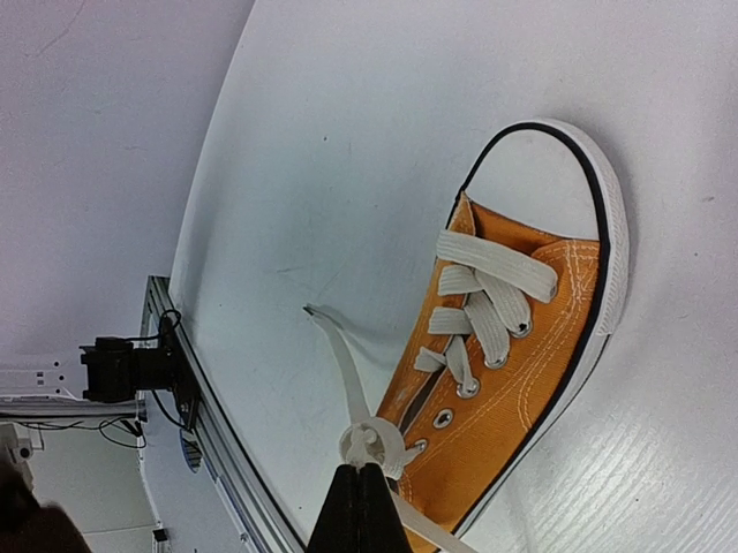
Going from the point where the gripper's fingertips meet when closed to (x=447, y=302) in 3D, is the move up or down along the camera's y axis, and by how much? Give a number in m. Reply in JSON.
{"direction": "up", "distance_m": 0.041}

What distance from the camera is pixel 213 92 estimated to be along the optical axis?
55.5 cm

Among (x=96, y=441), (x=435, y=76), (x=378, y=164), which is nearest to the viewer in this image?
(x=435, y=76)

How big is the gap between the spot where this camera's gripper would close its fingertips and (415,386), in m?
0.066

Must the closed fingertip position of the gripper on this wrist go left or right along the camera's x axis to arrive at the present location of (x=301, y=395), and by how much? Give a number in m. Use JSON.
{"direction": "left", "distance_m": 0.052}

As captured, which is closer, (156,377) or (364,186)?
(364,186)

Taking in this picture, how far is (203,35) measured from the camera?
50.3 centimetres

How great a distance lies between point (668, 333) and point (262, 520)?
0.386 m

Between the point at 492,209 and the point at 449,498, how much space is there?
0.427 feet

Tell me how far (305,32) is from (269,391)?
1.223ft

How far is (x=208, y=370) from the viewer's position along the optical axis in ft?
1.594

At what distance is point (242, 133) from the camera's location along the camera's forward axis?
460 millimetres

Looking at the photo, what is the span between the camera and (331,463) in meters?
0.286

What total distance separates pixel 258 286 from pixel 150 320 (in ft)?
1.247

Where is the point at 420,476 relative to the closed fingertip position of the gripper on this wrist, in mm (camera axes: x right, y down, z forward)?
(24, 36, 64)

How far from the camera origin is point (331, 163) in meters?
0.312

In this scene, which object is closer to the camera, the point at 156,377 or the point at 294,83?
the point at 294,83

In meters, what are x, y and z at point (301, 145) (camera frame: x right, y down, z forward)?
(-0.054, -0.121, 0.350)

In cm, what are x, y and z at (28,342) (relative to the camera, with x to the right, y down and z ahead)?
(-59.6, 11.8, 53.4)

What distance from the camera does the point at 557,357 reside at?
0.461 ft

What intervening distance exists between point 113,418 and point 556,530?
0.831 meters

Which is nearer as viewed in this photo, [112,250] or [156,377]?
[156,377]

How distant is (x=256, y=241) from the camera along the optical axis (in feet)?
1.315

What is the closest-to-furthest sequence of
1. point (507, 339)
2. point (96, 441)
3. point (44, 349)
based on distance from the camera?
point (507, 339)
point (44, 349)
point (96, 441)

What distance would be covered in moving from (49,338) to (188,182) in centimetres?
38.5

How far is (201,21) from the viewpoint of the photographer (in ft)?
1.609

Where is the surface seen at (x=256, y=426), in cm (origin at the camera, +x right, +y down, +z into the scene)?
(-10.7, 15.4, 38.1)
